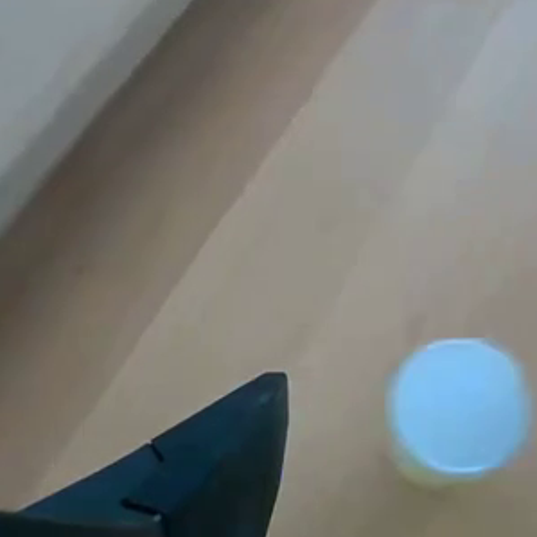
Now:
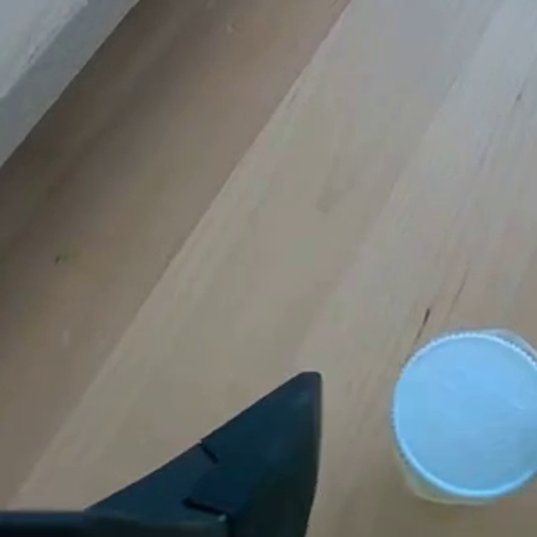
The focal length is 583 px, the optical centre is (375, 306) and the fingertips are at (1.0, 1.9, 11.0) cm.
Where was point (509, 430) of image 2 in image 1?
[492, 416]
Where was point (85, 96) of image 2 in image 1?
[108, 118]
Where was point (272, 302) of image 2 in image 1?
[275, 309]
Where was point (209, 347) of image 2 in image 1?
[217, 350]
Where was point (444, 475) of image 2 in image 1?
[440, 457]
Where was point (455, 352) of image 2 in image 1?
[444, 355]
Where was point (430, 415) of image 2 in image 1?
[428, 409]
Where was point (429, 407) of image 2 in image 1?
[427, 402]
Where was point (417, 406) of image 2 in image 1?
[416, 402]
